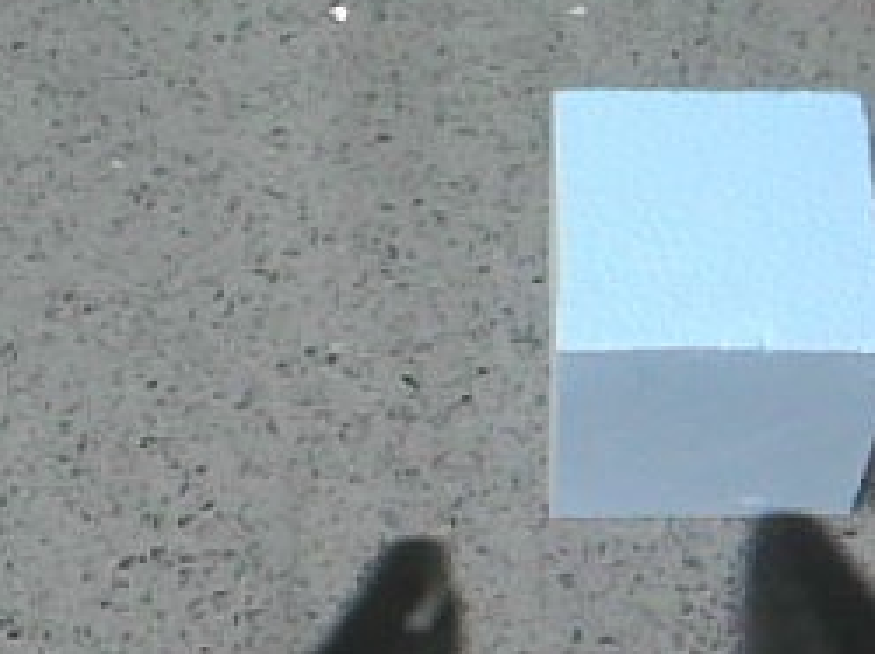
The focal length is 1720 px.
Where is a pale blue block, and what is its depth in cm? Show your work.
Pixel: (719, 236)
Edge pixels: (722, 92), (722, 512)
Size in pixels = 512 - 92 = 420 px
True size ~ 8.1 cm
Distance = focal length * true size / size in pixels = 1720 * 8.1 / 420 = 33.2 cm
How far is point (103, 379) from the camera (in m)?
0.353
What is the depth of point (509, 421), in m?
0.350
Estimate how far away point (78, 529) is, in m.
0.331
